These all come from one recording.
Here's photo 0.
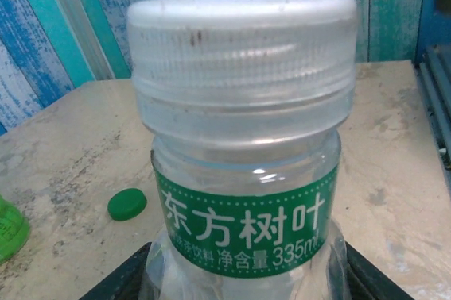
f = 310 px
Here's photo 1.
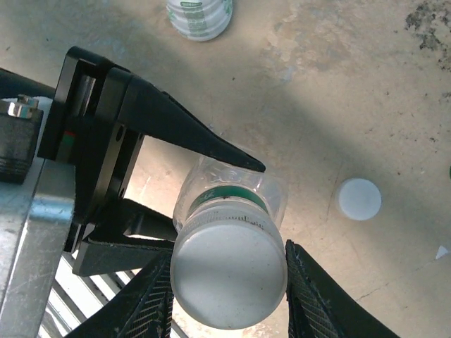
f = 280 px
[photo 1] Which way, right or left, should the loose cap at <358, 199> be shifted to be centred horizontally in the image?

left

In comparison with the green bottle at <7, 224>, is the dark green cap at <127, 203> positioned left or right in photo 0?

right

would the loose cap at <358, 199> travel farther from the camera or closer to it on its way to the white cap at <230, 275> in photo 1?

closer

